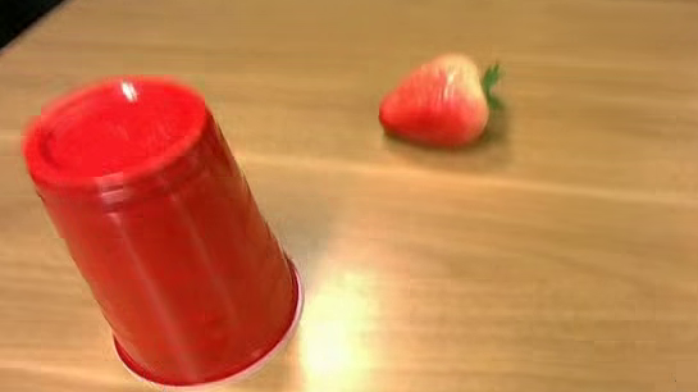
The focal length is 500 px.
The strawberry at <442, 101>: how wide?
Maybe 6.3 cm.
